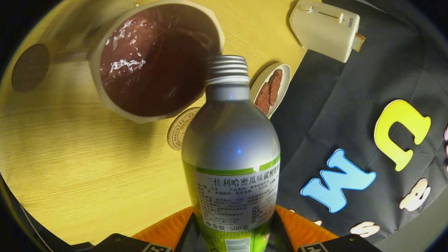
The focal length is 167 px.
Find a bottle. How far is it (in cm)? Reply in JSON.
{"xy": [232, 156], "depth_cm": 8.1}
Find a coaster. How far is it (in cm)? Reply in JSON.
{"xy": [178, 130], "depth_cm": 29.4}
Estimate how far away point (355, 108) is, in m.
0.58
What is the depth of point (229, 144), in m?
0.08
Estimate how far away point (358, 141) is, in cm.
59.8
